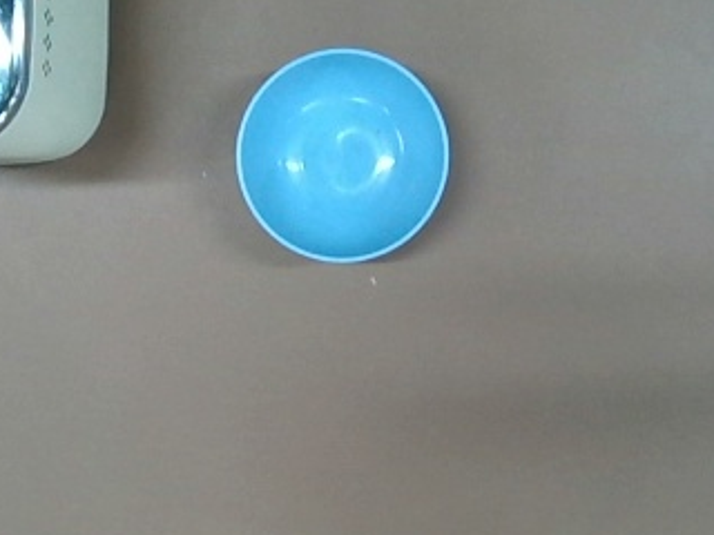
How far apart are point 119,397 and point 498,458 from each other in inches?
10.95

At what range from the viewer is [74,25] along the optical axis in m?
0.488

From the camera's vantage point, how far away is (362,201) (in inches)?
23.20

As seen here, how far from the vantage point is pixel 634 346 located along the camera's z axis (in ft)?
2.049

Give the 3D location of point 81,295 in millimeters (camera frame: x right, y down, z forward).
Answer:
(-198, 20, 609)

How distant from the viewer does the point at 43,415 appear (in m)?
0.615

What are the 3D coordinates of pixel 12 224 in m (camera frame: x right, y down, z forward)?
(-0.245, -0.031, 0.603)

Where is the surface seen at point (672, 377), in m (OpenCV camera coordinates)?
(0.225, 0.079, 0.627)

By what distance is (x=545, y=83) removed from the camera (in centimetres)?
60.7

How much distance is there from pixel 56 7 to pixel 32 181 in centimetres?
17.6

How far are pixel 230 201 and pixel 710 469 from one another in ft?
1.300

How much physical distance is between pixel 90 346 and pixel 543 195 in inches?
13.36

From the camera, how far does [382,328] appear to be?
619 millimetres

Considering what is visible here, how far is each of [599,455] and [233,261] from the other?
0.299 meters

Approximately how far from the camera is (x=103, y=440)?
61.9cm

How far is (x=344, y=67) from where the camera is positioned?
56.7 centimetres

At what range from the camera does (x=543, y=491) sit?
63.2 centimetres

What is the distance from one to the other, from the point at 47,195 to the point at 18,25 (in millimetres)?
203
